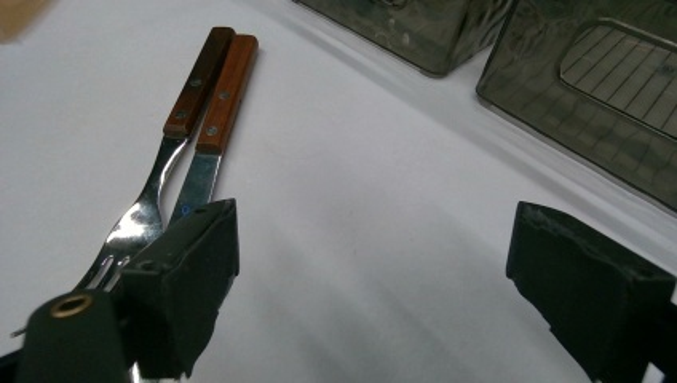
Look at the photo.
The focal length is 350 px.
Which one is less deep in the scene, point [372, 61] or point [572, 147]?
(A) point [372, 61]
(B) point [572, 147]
(B)
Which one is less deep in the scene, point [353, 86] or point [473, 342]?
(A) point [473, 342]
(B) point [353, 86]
(A)
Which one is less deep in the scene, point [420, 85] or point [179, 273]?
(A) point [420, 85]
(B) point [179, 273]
(B)
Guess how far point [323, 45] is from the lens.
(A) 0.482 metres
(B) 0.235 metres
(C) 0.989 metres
(B)
